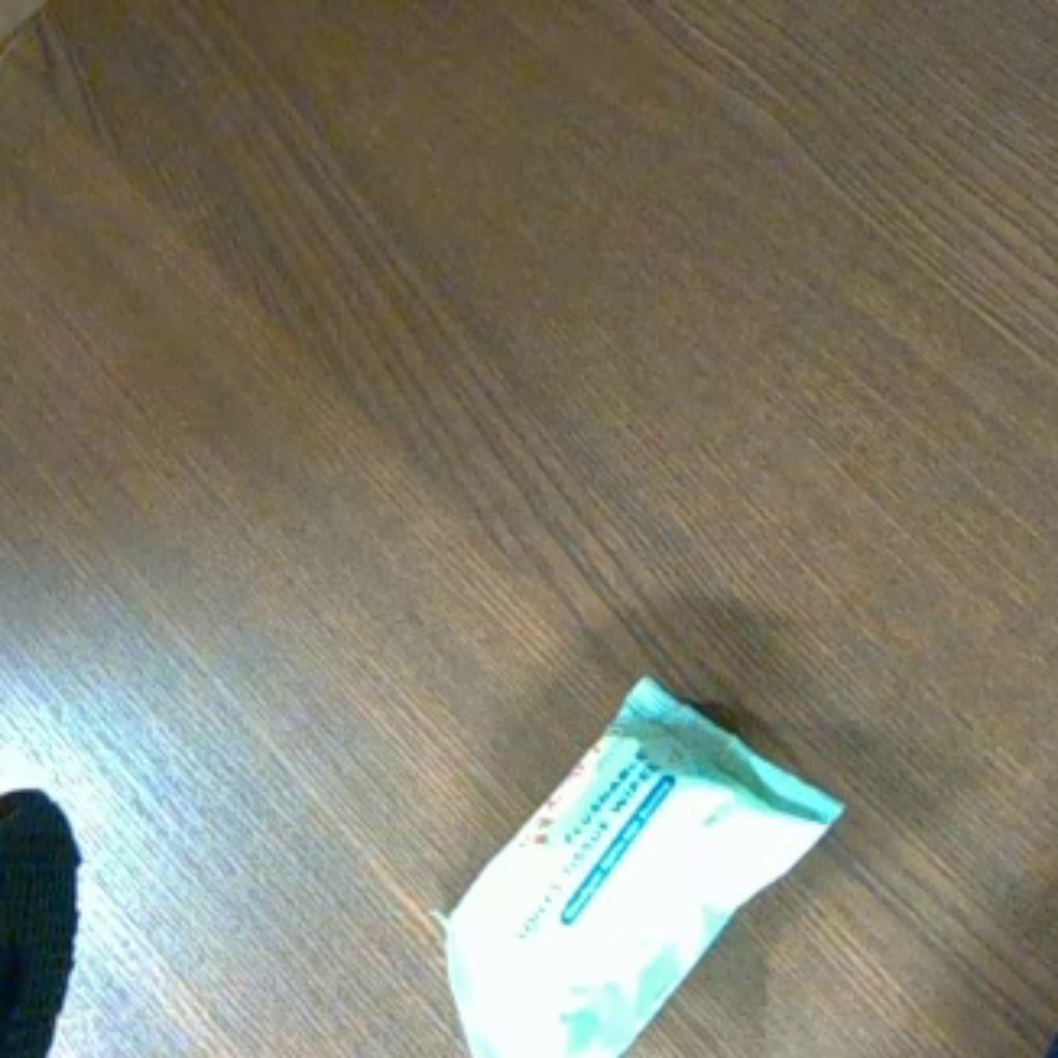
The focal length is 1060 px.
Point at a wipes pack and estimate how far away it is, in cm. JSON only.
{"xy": [673, 825], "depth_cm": 28.8}
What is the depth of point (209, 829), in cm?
34.7
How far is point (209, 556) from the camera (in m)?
0.366
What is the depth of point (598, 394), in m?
0.363
